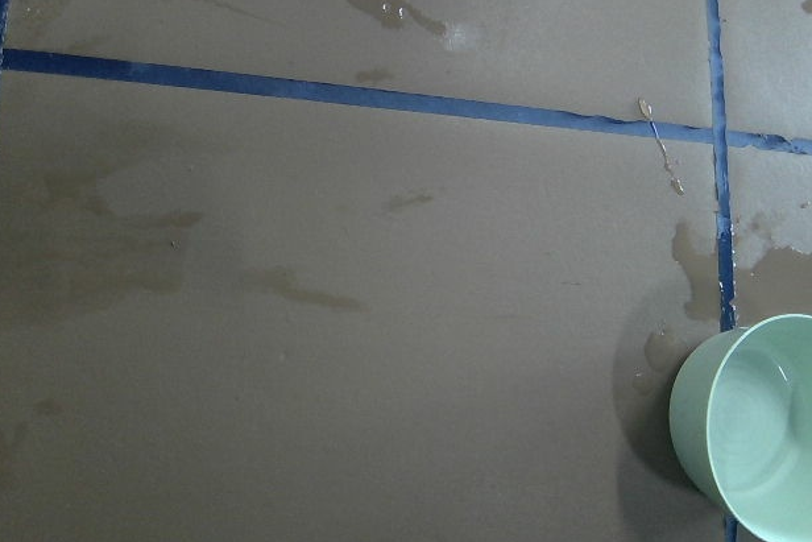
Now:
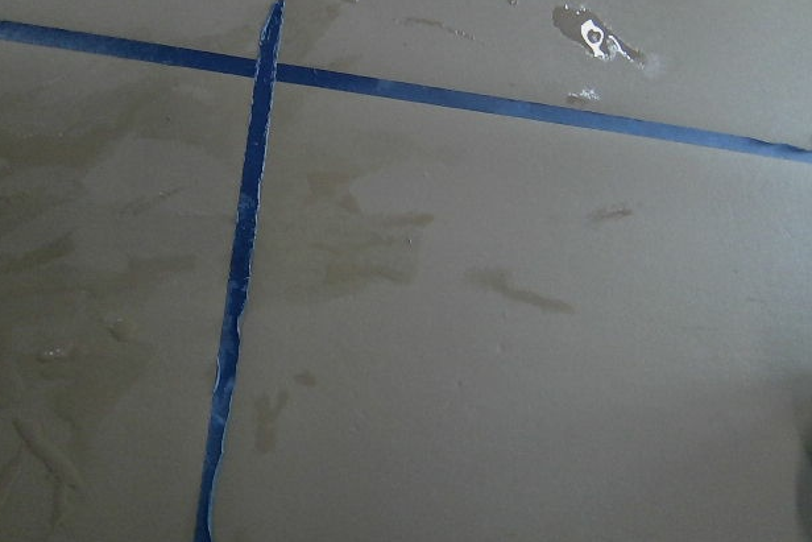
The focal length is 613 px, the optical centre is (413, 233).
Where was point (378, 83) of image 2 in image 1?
[131, 67]
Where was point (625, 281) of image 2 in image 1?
[426, 273]
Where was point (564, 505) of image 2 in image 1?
[362, 521]
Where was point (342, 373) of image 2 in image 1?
[93, 399]
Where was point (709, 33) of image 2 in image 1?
[517, 0]
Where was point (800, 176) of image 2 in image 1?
[618, 149]
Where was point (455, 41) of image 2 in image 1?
[223, 16]
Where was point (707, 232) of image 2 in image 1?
[516, 215]
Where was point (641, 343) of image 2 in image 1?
[445, 338]
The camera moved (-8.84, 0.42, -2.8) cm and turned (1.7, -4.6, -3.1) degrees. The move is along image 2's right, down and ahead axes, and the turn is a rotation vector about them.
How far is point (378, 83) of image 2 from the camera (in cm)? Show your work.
Match in image 1: (131, 67)
Lens distortion: small
With the camera's turn undone = (131, 67) rotated by (-1.7, 4.6, 3.1) degrees = (199, 78)
Shift in x = 199 − 378 = -179 px
Pixels from centre = 199 − 413 = -214 px
Depth = (focal length × move right − pixels from centre × move ahead) / shift = (613 × (-8.84) − (-214) × (-2.8)) / (-179) = (-5418.92 − 599.2) / (-179) = -6018.12 / (-179) = 33.6 cm
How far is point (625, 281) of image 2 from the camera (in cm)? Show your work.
Match in image 1: (426, 273)
Lens distortion: small
With the camera's turn undone = (426, 273) rotated by (-1.7, 4.6, 3.1) degrees = (473, 294)
Shift in x = 473 − 625 = -152 px
Pixels from centre = 473 − 413 = 60 px
Depth = (focal length × move right − pixels from centre × move ahead) / shift = (613 × (-8.84) − 60 × (-2.8)) / (-152) = (-5418.92 − (-168)) / (-152) = -5250.92 / (-152) = 34.5 cm
